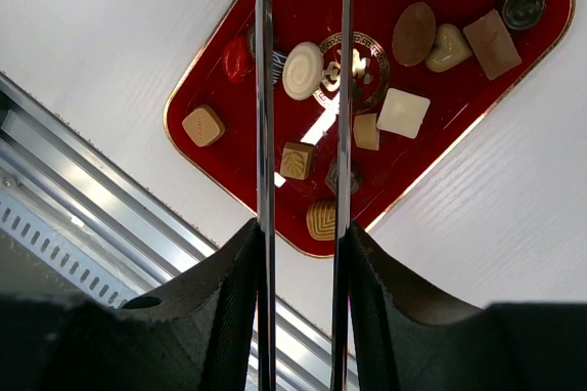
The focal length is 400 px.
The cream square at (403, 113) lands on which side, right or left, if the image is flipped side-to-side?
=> Left.
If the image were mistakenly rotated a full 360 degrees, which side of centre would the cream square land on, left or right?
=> Right.
